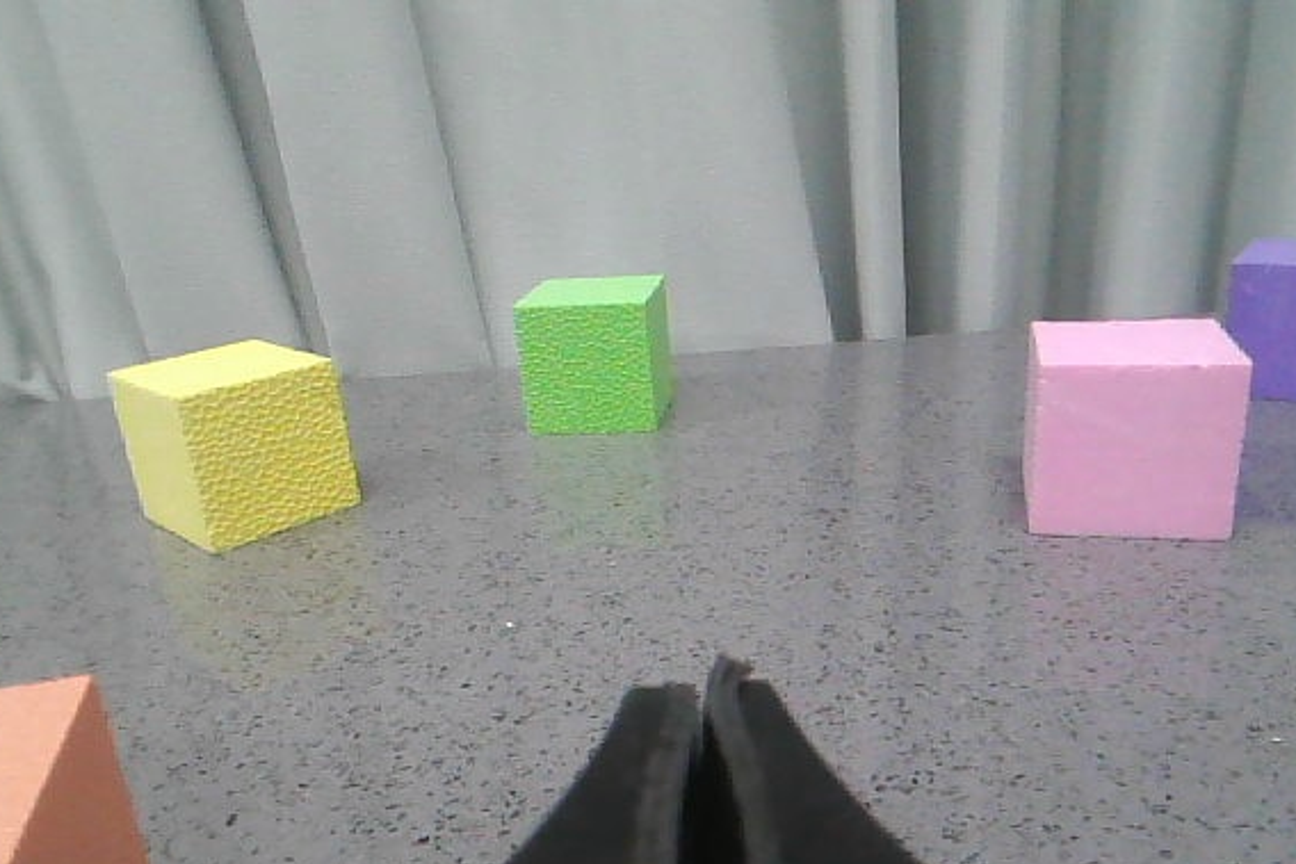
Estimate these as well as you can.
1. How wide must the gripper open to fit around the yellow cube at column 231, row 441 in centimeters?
8.7 centimetres
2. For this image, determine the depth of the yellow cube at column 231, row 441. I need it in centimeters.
40.2 centimetres
